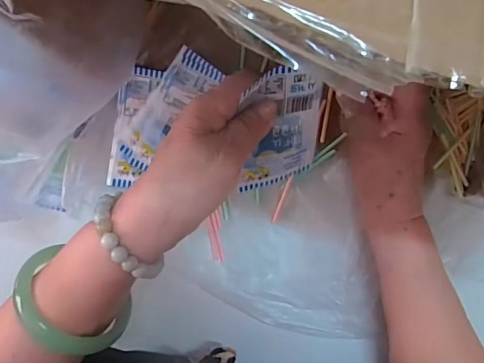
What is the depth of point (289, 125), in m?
0.30
